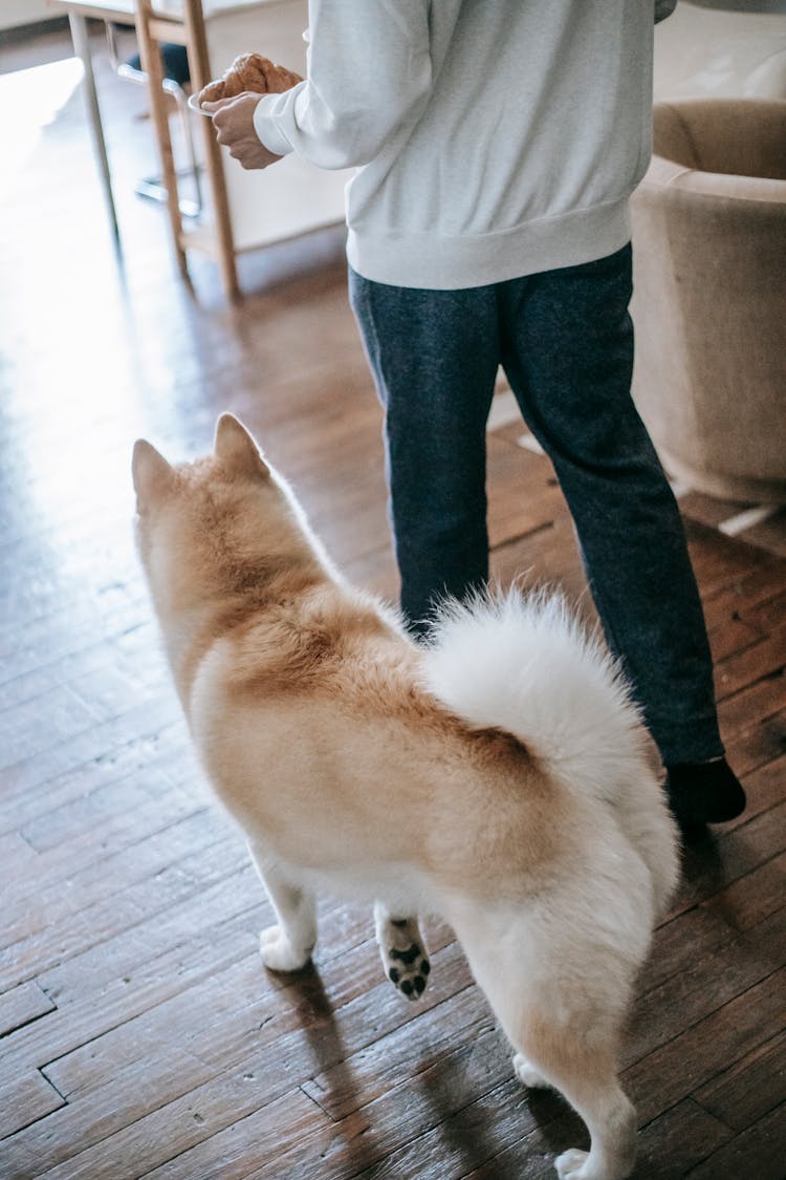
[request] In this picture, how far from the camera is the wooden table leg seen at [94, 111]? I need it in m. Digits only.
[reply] 4.87
